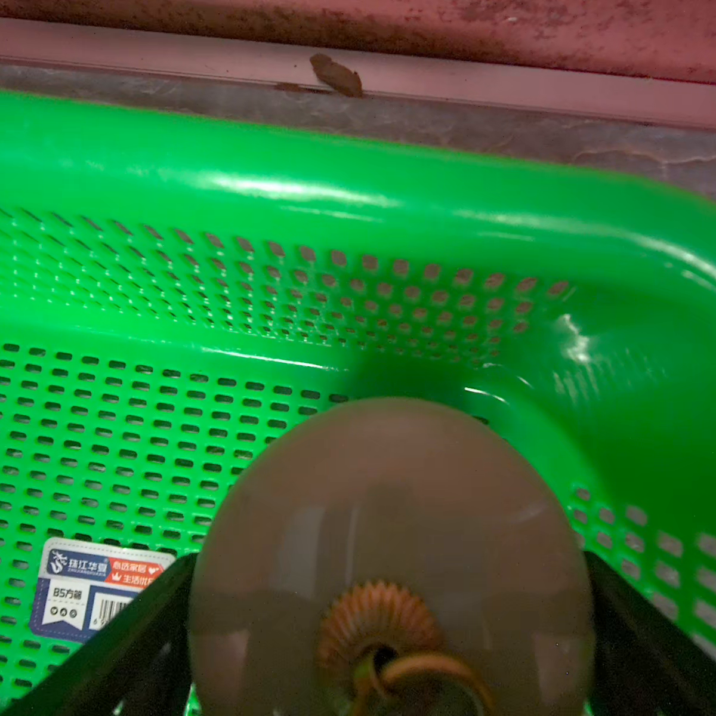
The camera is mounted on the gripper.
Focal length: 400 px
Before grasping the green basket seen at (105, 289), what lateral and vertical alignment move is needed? Left by 9.4 cm and up by 4.4 cm
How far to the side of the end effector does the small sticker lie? Left by 11.6 cm
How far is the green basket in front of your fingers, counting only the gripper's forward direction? 6.7 cm
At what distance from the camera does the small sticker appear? 16.0 cm
